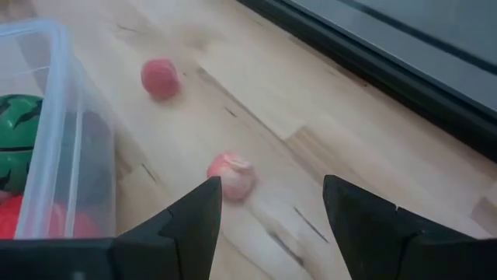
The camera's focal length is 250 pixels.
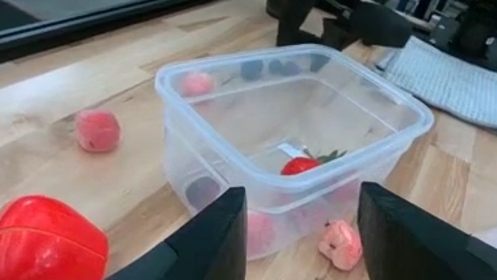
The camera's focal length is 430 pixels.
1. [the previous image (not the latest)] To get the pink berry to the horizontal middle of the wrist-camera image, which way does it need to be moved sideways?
right
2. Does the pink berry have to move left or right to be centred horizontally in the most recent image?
right
